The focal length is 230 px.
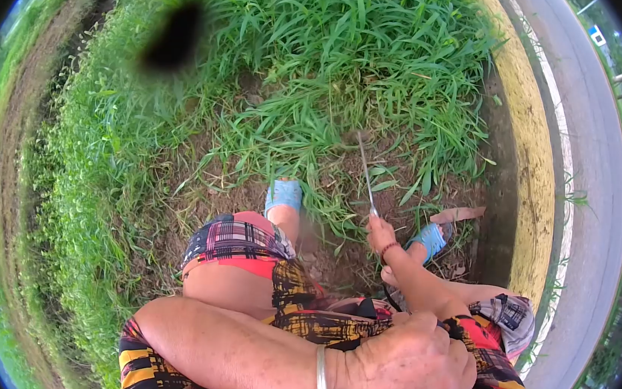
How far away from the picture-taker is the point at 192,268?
200mm

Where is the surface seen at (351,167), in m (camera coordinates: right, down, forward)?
(0.112, -0.075, 0.624)

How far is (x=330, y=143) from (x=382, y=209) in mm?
233

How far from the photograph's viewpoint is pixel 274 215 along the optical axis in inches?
22.92

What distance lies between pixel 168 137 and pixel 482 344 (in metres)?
0.947

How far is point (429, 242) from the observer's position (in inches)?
22.30

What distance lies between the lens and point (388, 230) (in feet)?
1.692

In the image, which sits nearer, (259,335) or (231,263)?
(259,335)

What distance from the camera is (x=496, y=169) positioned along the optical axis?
535 mm

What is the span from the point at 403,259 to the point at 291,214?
29.1 cm

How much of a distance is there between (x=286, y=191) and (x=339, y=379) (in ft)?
1.683

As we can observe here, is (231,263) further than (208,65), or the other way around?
(208,65)

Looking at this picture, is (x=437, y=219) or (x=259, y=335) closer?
(x=259, y=335)

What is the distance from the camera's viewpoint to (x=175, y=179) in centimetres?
69.4

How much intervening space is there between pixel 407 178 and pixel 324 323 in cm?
52.8

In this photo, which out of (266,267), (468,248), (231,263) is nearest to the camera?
(231,263)

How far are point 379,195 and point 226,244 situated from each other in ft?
1.668

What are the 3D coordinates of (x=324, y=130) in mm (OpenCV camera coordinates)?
(35, -166, 584)

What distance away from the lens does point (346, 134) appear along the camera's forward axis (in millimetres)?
629

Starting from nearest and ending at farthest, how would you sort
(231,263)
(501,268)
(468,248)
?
(231,263) → (501,268) → (468,248)

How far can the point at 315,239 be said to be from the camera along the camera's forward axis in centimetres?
63.4

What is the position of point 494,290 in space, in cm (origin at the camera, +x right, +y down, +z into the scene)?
(35.7, 18.1, 31.5)

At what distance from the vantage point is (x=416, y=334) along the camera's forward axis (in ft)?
0.364
